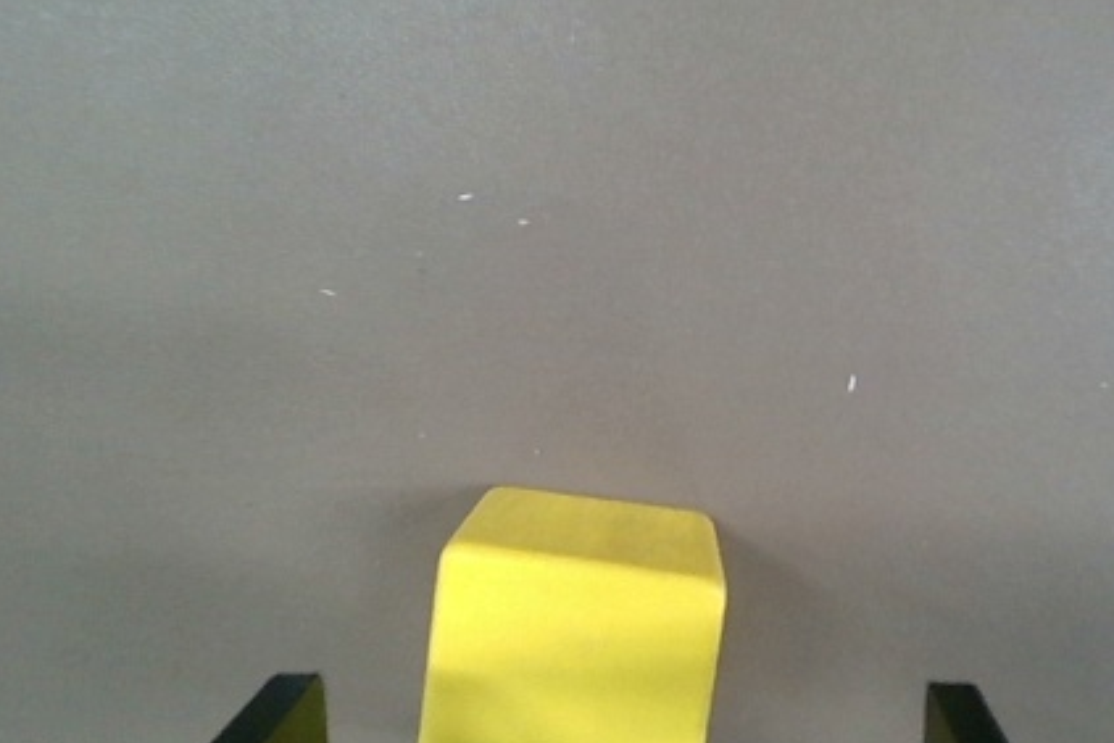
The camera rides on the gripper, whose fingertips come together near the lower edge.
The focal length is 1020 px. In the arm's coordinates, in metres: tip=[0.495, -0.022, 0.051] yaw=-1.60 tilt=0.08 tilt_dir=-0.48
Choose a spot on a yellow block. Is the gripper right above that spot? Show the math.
Yellow block: at (580, 607)
Where the gripper would land: (635, 688)
Offset right in the picture: about -0.009 m
Offset up in the picture: about 0.014 m
Picture right, in the arm's axes = (cos(yaw), sin(yaw)) = (cos(-1.60), sin(-1.60)) = (-0.029, -1.000)
Picture up, in the arm's axes = (-sin(yaw), cos(yaw)) = (1.000, -0.029)
Move = offset right * picture right + offset up * picture up = -0.009 * (-0.029, -1.000) + 0.014 * (1.000, -0.029) = (0.014, 0.009) m
Goal = tip + move = (0.495, -0.022) + (0.014, 0.009) = (0.509, -0.013) m
Distance to move = sqrt(0.014^2 + 0.009^2) = 0.017 m
Lined up (within 0.02 m)? 0.017 < 0.02, so yes
